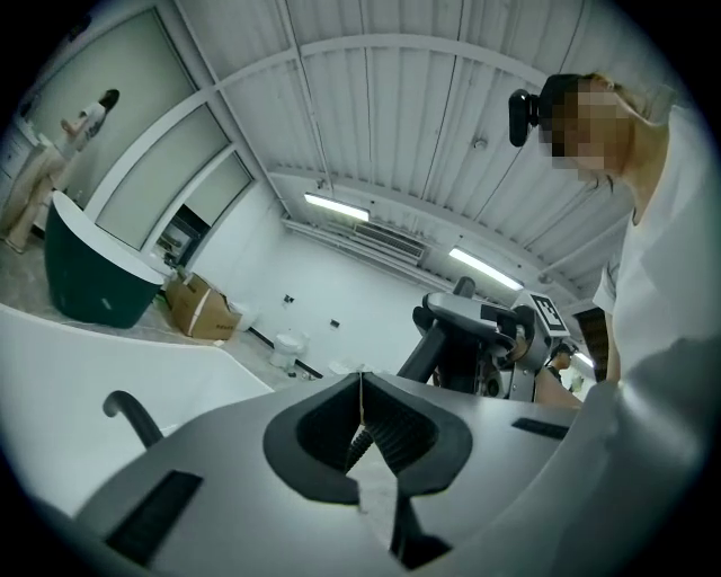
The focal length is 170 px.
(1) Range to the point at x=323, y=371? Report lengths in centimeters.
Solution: Depth: 297.1 cm.
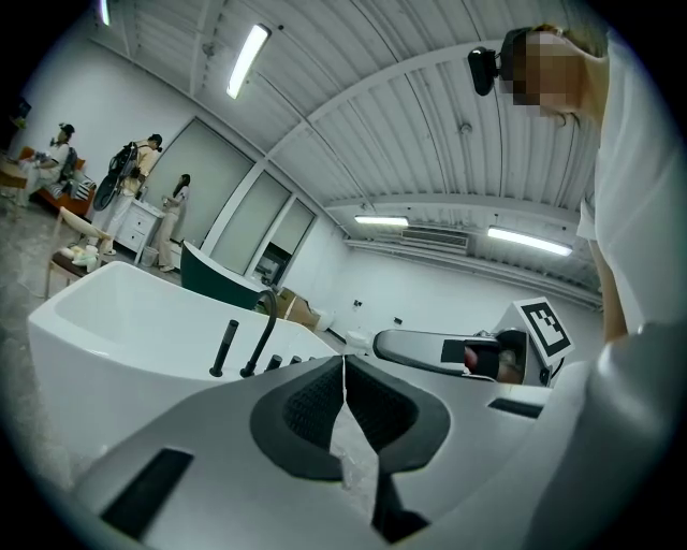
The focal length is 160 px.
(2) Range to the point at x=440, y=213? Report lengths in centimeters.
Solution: Depth: 237.2 cm.
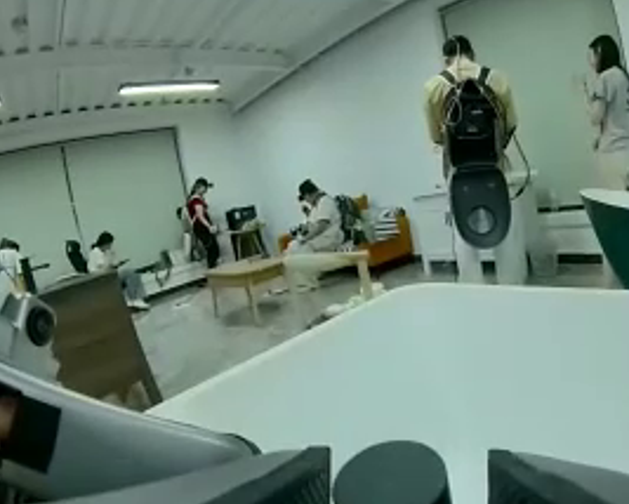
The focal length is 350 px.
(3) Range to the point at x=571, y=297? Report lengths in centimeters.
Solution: Depth: 60.1 cm.
